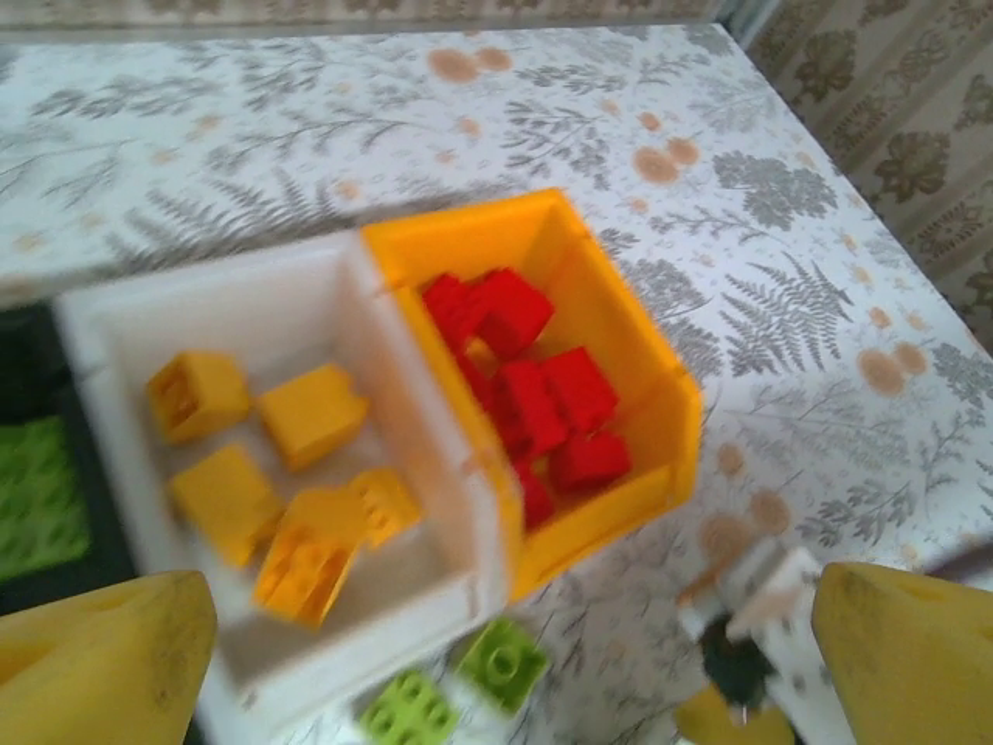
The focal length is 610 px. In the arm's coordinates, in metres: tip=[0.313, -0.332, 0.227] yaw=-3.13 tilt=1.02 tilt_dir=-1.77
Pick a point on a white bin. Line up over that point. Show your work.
White bin: pixel (202, 284)
Where the gripper would land: (374, 675)
Offset right in the picture ~ -0.088 m
Offset up in the picture ~ 0.139 m
Picture right, in the arm's axes = (cos(yaw), sin(yaw)) = (cos(-3.13), sin(-3.13)) = (-1.000, -0.012)
Picture up, in the arm's axes = (-sin(yaw), cos(yaw)) = (0.012, -1.000)
Move = offset right * picture right + offset up * picture up = -0.088 * (-1.000, -0.012) + 0.139 * (0.012, -1.000) = (0.090, -0.138) m
Target = tip + move = (0.313, -0.332) + (0.090, -0.138) = (0.403, -0.470) m
Distance to move = sqrt(0.090**2 + (-0.138)**2) = 0.165 m
Lined up before the move (within 0.02 m)? 0.165 >= 0.02, so no
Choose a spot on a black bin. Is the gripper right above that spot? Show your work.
Black bin: pixel (24, 373)
Where the gripper would land: (374, 675)
Offset right in the picture ~ -0.149 m
Offset up in the picture ~ 0.104 m
Picture right, in the arm's axes = (cos(yaw), sin(yaw)) = (cos(-3.13), sin(-3.13)) = (-1.000, -0.012)
Picture up, in the arm's axes = (-sin(yaw), cos(yaw)) = (0.012, -1.000)
Move = offset right * picture right + offset up * picture up = -0.149 * (-1.000, -0.012) + 0.104 * (0.012, -1.000) = (0.150, -0.102) m
Target = tip + move = (0.313, -0.332) + (0.150, -0.102) = (0.463, -0.434) m
Distance to move = sqrt(0.150**2 + (-0.102)**2) = 0.181 m
Lined up (within 0.02 m)? 0.181 >= 0.02, so no
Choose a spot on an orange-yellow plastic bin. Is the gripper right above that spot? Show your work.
Orange-yellow plastic bin: pixel (621, 334)
Where the gripper would land: (374, 675)
Offset right in the picture ~ 0.110 m
Offset up in the picture ~ 0.160 m
Picture right, in the arm's axes = (cos(yaw), sin(yaw)) = (cos(-3.13), sin(-3.13)) = (-1.000, -0.012)
Picture up, in the arm's axes = (-sin(yaw), cos(yaw)) = (0.012, -1.000)
Move = offset right * picture right + offset up * picture up = 0.110 * (-1.000, -0.012) + 0.160 * (0.012, -1.000) = (-0.108, -0.161) m
Target = tip + move = (0.313, -0.332) + (-0.108, -0.161) = (0.205, -0.493) m
Distance to move = sqrt((-0.108)**2 + (-0.161)**2) = 0.194 m
Lined up (within 0.02 m)? 0.194 >= 0.02, so no
